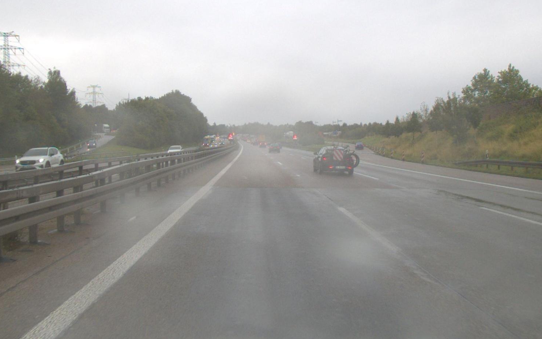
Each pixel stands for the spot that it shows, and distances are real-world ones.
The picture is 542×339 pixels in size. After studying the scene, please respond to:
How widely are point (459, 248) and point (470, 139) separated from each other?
51.8 metres

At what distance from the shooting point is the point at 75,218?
1171cm

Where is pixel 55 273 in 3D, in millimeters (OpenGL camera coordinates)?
(-2534, -1156, -6951)

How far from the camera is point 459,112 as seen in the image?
57.7 meters

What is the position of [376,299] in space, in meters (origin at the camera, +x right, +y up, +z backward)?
(1.02, -1.19, -5.75)

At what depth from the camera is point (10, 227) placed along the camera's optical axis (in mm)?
7678

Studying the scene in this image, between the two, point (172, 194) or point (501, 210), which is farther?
point (172, 194)

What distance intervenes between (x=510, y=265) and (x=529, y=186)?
49.4 ft

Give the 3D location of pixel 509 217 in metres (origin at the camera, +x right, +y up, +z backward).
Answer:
(4.82, -0.92, -12.02)

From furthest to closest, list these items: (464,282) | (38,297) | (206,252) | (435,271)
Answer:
(206,252), (435,271), (464,282), (38,297)

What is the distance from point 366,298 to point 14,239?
5827 mm

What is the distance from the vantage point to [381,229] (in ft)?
33.6

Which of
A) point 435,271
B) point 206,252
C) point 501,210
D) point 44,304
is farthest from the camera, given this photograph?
point 501,210

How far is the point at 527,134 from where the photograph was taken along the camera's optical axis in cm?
4287

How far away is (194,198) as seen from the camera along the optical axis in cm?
1596

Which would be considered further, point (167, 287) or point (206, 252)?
point (206, 252)

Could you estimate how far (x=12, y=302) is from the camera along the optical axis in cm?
561

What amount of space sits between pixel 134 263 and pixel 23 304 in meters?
2.00

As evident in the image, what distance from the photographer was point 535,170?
99.7 ft

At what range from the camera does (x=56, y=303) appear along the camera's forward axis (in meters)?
5.61

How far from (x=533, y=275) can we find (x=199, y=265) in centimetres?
389

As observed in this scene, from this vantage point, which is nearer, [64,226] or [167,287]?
[167,287]

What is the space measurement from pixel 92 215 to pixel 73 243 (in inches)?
134
